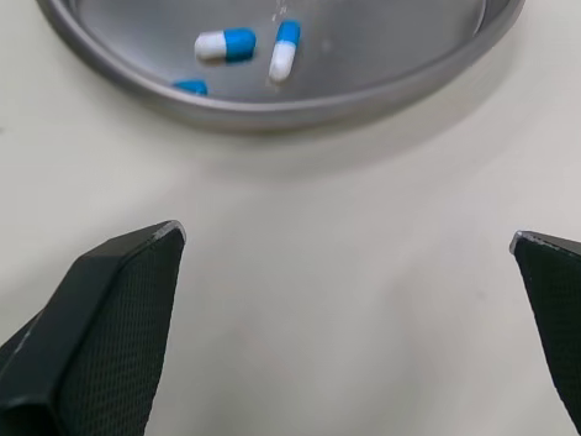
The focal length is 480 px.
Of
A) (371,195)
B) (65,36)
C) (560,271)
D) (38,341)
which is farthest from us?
(371,195)

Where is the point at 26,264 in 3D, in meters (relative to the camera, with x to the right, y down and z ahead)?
(-0.070, 0.012, 0.131)

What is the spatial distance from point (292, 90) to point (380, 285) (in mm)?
69

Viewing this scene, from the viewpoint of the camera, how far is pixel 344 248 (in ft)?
0.468

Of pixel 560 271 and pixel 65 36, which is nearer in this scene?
pixel 560 271

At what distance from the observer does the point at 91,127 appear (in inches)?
5.77

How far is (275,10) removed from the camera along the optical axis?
0.567ft

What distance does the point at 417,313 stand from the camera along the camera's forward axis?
0.446 feet

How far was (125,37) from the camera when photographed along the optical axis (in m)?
0.158

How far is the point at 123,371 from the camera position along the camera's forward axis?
0.230ft

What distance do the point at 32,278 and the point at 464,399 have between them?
4.62 inches

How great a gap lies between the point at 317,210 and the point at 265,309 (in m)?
0.035

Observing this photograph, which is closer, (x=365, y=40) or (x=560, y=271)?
(x=560, y=271)

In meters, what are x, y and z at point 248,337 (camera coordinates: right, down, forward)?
(-0.011, 0.031, 0.124)

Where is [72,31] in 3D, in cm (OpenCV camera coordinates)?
(-5.6, -4.8, 12.5)

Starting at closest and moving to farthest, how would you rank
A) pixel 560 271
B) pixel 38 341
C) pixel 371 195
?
1. pixel 38 341
2. pixel 560 271
3. pixel 371 195

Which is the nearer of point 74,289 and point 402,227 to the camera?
point 74,289

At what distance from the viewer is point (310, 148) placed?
0.155 metres

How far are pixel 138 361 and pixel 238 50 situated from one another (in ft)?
0.370

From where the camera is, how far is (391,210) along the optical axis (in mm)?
150

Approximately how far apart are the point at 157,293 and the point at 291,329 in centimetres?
5.3

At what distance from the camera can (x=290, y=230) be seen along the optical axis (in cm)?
14.3
